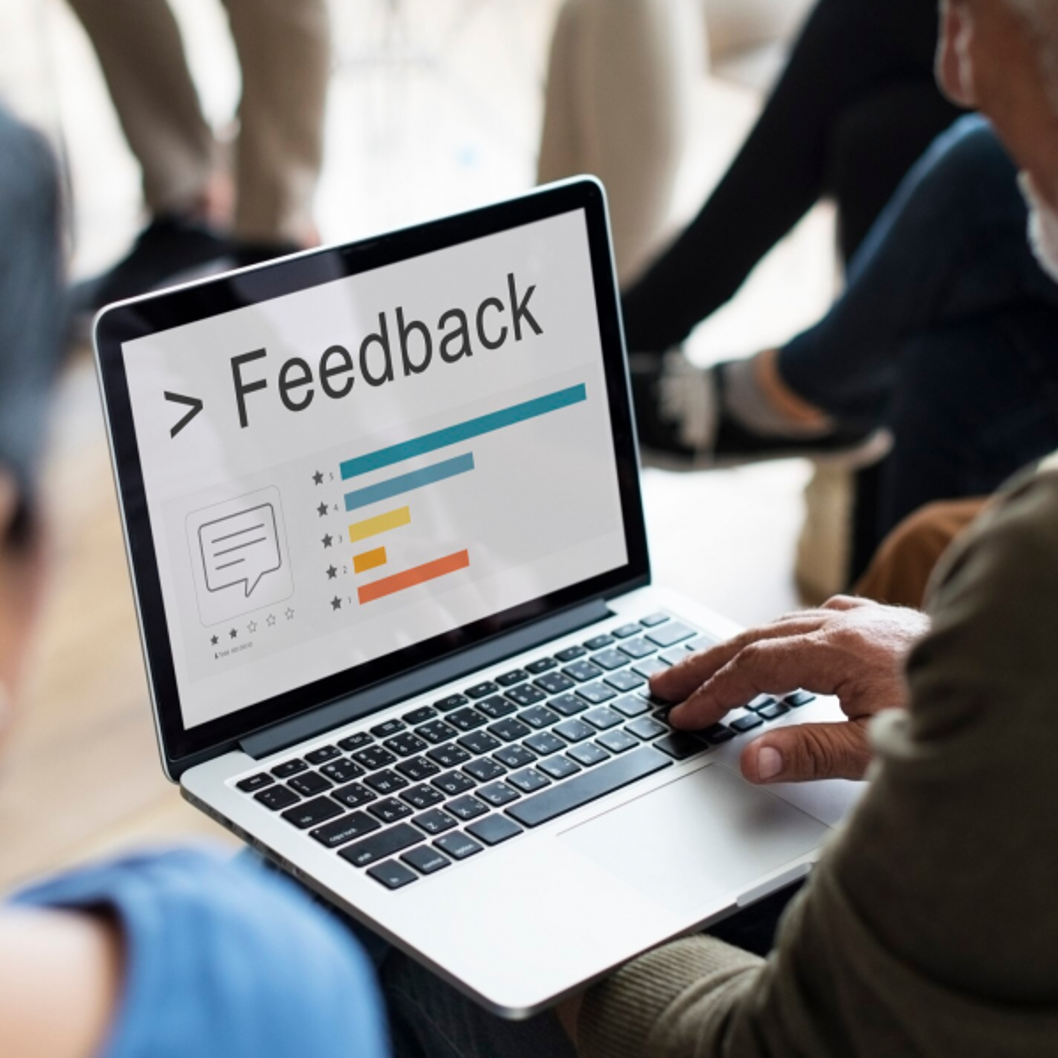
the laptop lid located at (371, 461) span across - 26.5 cm
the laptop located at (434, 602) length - 35.1 cm
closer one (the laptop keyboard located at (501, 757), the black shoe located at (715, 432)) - the laptop keyboard
